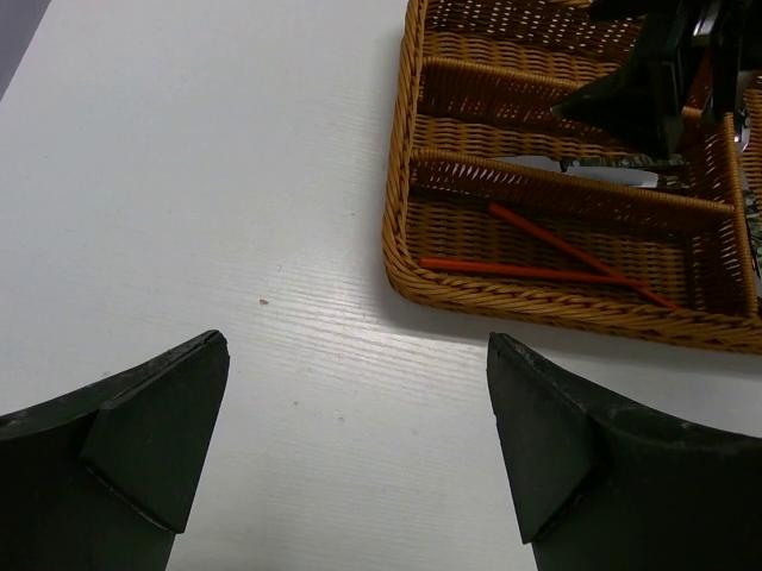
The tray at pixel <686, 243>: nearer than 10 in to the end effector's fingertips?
No.
